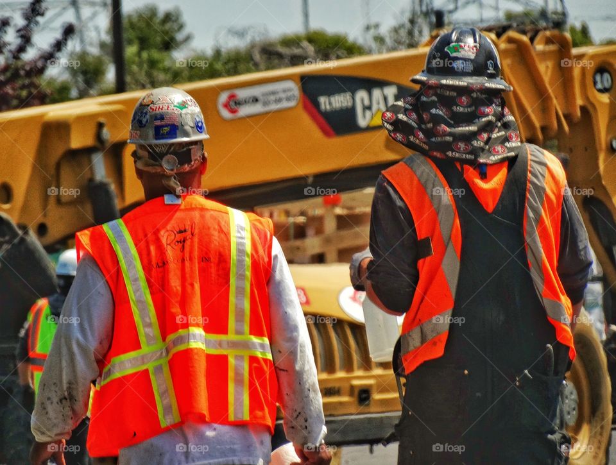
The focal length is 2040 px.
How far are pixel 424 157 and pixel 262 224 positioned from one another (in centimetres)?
119

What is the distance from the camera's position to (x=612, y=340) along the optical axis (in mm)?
16822

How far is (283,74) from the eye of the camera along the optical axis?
13898 millimetres

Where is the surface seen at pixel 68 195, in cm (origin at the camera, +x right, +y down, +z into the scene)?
(-159, -24, 1349)

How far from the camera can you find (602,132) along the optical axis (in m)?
15.9

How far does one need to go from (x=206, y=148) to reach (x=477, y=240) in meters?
6.89

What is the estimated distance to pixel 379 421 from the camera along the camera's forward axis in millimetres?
13539

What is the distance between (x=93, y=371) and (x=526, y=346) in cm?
174

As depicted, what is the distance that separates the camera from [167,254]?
20.3 ft

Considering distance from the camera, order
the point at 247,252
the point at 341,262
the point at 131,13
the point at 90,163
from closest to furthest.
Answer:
1. the point at 247,252
2. the point at 90,163
3. the point at 341,262
4. the point at 131,13

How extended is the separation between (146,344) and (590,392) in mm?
8516

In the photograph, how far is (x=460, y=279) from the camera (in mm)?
7210

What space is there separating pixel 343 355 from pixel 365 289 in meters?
6.00

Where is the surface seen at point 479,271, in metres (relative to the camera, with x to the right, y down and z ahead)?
(0.61, 0.14, 7.22)

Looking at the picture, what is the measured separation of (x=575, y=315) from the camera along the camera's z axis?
7706 millimetres

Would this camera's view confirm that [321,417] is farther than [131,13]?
No

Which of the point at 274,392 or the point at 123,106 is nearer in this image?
the point at 274,392

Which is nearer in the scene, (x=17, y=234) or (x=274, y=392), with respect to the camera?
(x=274, y=392)

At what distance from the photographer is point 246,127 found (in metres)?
13.9

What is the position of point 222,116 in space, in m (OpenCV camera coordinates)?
(-0.57, -0.78, 13.75)

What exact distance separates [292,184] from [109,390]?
8.55 m

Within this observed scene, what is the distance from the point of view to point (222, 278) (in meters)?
6.20

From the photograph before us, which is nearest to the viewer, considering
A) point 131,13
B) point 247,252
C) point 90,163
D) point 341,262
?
point 247,252
